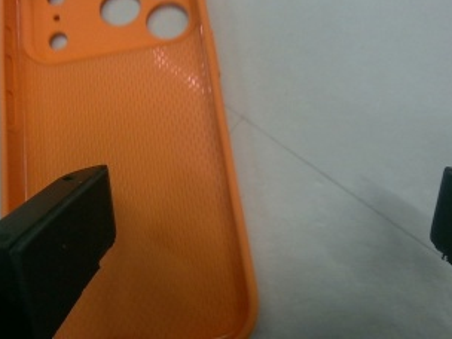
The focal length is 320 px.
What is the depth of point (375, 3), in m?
0.128
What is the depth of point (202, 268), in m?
0.107
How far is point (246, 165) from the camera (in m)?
0.114
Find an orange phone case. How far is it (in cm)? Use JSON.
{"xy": [112, 100], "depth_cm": 12.1}
